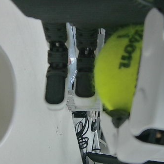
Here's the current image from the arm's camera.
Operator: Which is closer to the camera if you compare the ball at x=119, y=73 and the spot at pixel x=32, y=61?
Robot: The ball at x=119, y=73.
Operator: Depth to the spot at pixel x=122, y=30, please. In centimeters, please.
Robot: 11.1 cm.
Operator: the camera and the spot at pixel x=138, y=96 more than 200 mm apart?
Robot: No.
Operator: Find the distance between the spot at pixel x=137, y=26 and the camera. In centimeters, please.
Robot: 10.8 cm.
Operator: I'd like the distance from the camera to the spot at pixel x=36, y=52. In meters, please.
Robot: 0.483 m.
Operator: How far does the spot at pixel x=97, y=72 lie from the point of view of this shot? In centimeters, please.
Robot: 11.6 cm.
